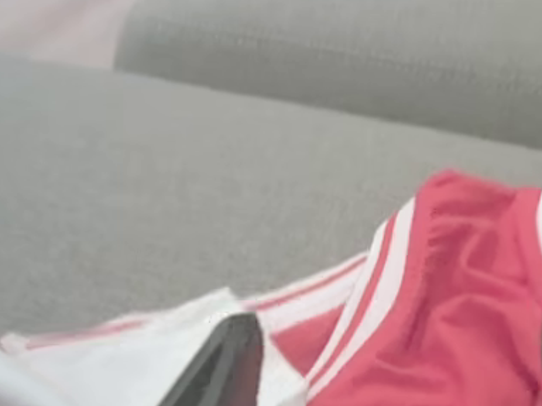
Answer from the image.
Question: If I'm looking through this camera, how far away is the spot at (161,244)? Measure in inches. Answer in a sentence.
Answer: Along the camera's viewing axis, the spot at (161,244) is 11 inches out.

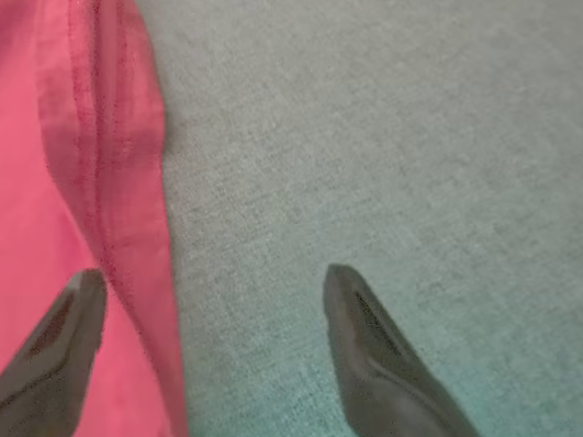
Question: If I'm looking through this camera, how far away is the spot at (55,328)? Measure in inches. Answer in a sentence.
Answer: Along the camera's viewing axis, the spot at (55,328) is 3 inches out.

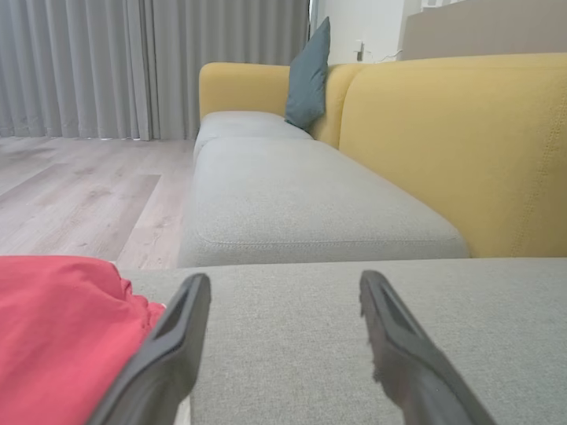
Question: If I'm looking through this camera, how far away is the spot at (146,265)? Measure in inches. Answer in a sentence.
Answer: Along the camera's viewing axis, the spot at (146,265) is 50 inches out.

